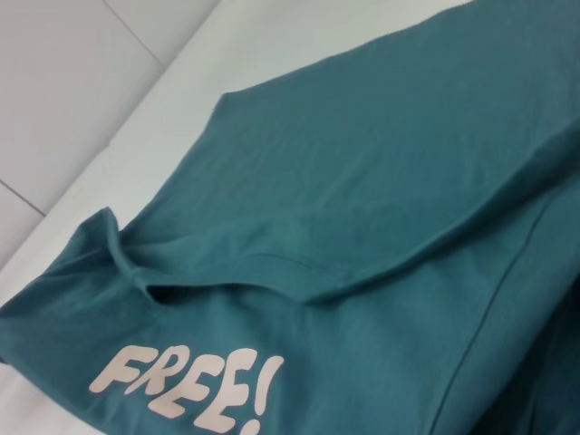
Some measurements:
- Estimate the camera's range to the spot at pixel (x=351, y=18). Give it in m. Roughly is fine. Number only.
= 0.65
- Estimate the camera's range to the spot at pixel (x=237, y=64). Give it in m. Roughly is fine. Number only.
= 0.82
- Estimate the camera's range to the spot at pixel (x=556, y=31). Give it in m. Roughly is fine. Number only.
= 0.38
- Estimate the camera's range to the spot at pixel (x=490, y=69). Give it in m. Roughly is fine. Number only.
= 0.40
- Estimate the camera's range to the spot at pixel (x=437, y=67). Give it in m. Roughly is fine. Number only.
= 0.44
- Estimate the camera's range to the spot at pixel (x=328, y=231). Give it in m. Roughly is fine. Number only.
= 0.38
